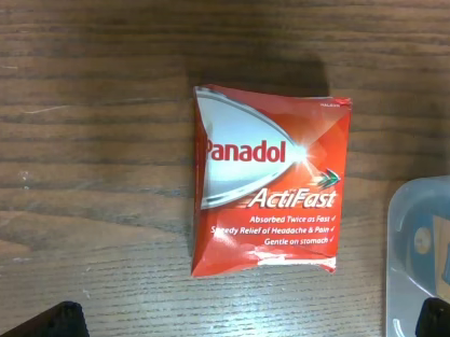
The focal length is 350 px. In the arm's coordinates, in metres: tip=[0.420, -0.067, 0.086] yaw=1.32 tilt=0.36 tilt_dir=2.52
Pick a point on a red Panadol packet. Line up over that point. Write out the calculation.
Red Panadol packet: at (270, 138)
Going straight down, the gripper lands at: (222, 255)
Error right in the picture ≈ 0.020 m
Error up in the picture ≈ 0.051 m
Picture right, in the arm's axes = (cos(yaw), sin(yaw)) = (cos(1.32), sin(1.32)) = (0.248, 0.969)
Picture up, in the arm's axes = (-sin(yaw), cos(yaw)) = (-0.969, 0.248)
Move = error right × picture right + error up × picture up = 0.020 × (0.248, 0.969) + 0.051 × (-0.969, 0.248) = (-0.044, 0.032) m
Target = tip + move = (0.420, -0.067) + (-0.044, 0.032) = (0.376, -0.035) m
Length of the move = √((-0.044)² + 0.032²) = 0.054 m
Lined up before the move (within 0.02 m)? 0.054 ≥ 0.02, so no
